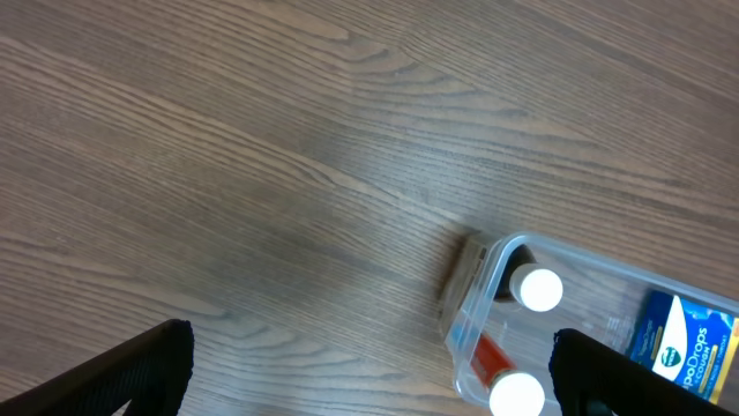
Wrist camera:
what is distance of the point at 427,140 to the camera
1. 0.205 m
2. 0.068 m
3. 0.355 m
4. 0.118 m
3.
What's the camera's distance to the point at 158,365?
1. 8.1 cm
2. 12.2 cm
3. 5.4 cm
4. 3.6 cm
1.
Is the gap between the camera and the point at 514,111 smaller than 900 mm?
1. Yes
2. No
1.
